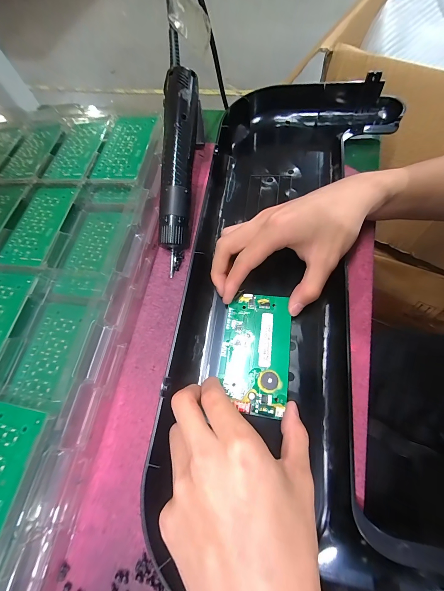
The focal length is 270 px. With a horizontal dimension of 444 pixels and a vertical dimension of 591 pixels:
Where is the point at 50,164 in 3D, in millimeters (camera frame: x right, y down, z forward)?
(-217, -165, 337)

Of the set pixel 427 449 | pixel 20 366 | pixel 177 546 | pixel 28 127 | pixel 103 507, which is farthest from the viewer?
pixel 28 127

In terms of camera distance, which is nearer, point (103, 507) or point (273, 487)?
point (273, 487)

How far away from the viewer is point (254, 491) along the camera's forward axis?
0.140m

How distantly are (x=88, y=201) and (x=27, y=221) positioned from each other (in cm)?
6.9

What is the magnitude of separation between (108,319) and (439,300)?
1.992ft

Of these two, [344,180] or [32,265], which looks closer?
[344,180]

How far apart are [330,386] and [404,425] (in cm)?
21.5

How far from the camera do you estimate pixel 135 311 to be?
28.1 cm

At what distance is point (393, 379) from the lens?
0.393 metres

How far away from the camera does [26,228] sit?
0.298 meters

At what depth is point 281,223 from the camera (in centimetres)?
21.6

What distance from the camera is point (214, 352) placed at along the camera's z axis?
0.251 meters

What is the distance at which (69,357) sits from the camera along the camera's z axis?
244mm

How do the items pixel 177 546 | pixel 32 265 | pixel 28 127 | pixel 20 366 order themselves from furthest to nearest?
pixel 28 127
pixel 32 265
pixel 20 366
pixel 177 546

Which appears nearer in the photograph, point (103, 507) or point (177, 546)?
point (177, 546)

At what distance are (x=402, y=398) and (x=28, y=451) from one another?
17.04 inches

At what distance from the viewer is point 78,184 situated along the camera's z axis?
314 millimetres

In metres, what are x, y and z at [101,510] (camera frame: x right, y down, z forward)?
(-0.097, 0.173, 0.215)

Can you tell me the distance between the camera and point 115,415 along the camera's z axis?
241 mm

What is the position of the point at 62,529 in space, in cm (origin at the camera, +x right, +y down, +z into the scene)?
(-12.5, 18.4, 21.0)

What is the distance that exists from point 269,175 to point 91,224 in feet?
0.716

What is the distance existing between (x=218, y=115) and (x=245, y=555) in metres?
0.486
